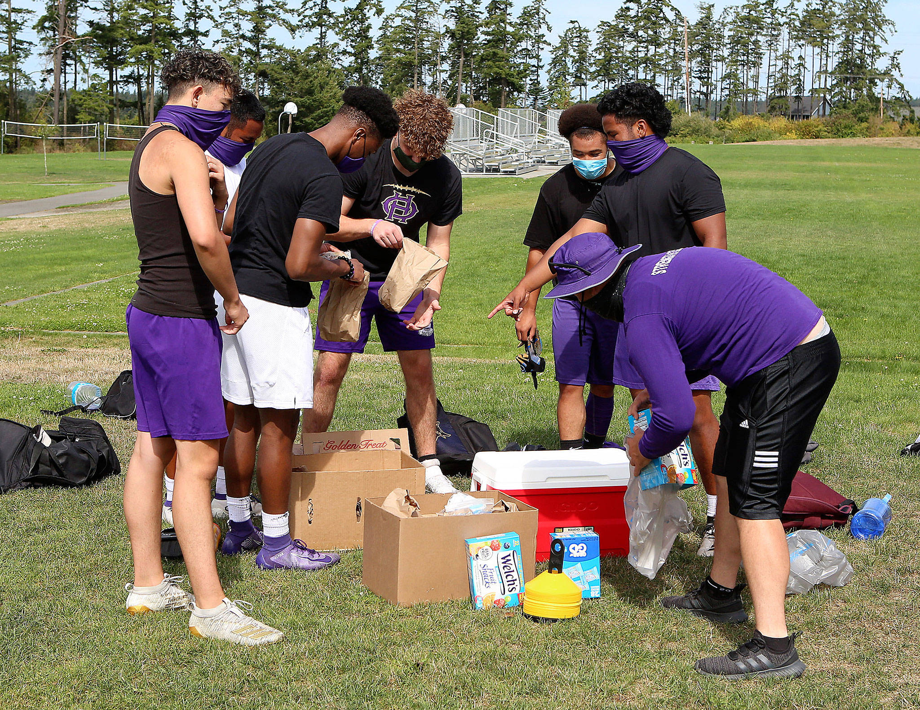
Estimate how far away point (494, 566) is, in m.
3.611
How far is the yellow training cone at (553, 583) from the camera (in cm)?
346.5
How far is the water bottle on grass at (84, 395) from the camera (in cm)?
680.1
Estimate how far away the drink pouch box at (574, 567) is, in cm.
372.9
